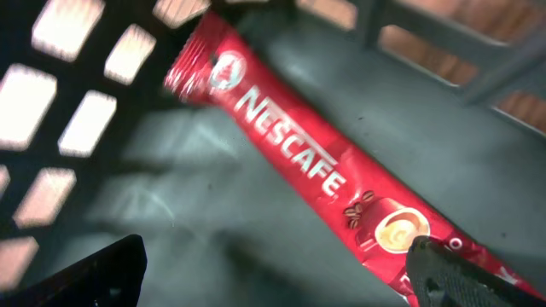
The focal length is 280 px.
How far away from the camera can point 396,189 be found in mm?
96

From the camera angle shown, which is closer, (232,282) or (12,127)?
(12,127)

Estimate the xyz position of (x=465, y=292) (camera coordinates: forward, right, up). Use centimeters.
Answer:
(6.8, 4.7, -3.4)

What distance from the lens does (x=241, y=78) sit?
0.109 meters

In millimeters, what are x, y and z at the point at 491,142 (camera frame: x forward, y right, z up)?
(91, 72, 4)

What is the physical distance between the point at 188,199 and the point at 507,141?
0.396ft

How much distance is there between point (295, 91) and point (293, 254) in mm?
64

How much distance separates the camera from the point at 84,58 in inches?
3.53

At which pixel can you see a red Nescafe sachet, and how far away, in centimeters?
(298, 162), 10.2 centimeters

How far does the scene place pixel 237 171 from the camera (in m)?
0.117

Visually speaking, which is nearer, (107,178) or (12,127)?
(12,127)

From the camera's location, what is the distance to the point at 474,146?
0.305 ft

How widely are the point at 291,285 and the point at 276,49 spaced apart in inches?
3.71

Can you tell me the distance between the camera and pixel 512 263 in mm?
90

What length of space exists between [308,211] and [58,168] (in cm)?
10.0

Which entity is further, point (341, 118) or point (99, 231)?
point (99, 231)

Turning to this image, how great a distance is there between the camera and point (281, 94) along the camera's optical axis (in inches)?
4.21

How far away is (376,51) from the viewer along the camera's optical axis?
100 mm
